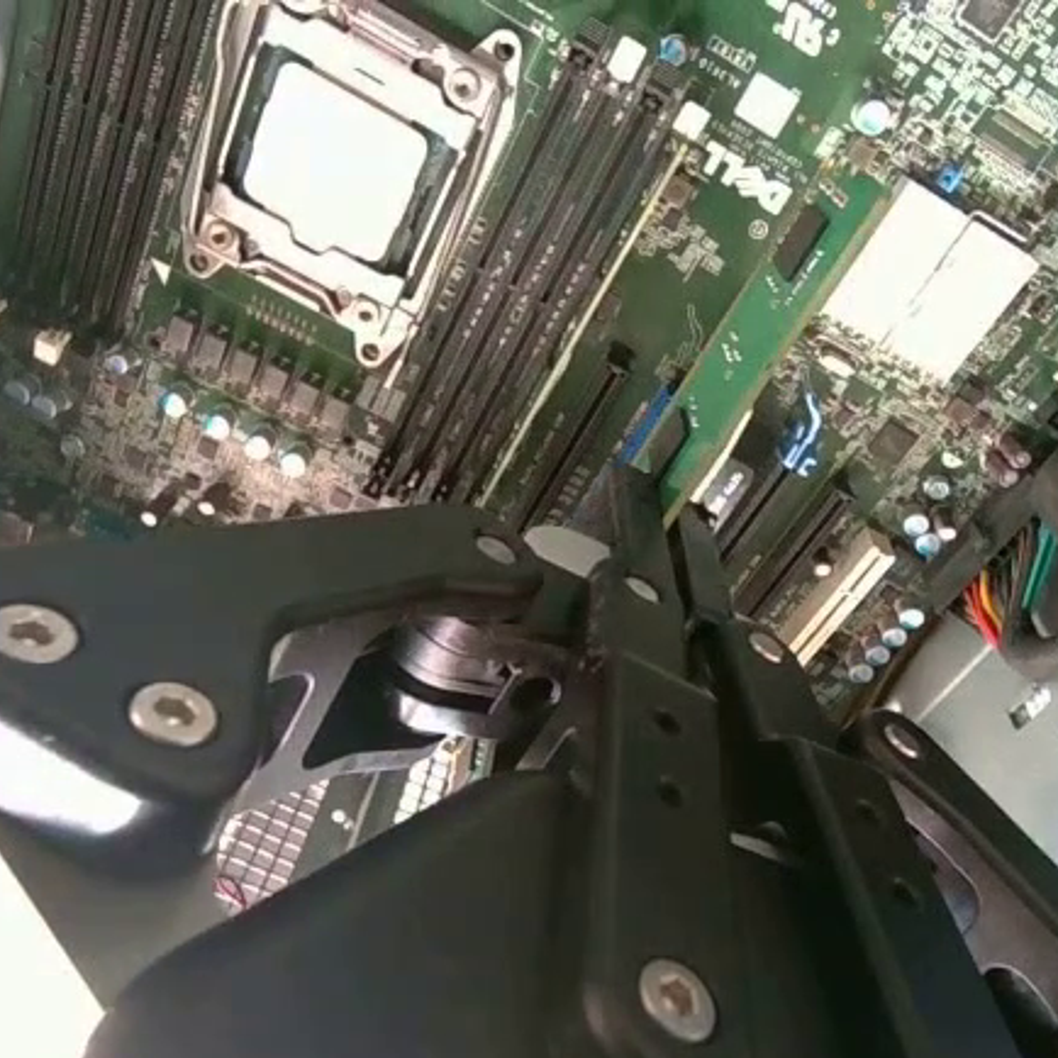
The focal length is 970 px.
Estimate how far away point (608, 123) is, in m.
0.255
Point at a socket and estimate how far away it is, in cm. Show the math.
Pixel: (327, 162)
Endpoints: (200, 142), (473, 206)
Size in the image = sqrt((473 - 200)^2 + (206 - 142)^2) = 280 px
Actual size: about 7.7 cm
Depth = focal length * actual size / size in the image = 970 * 7.7 / 280 = 26.7 cm
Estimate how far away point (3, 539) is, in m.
0.317
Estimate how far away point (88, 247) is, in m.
0.284
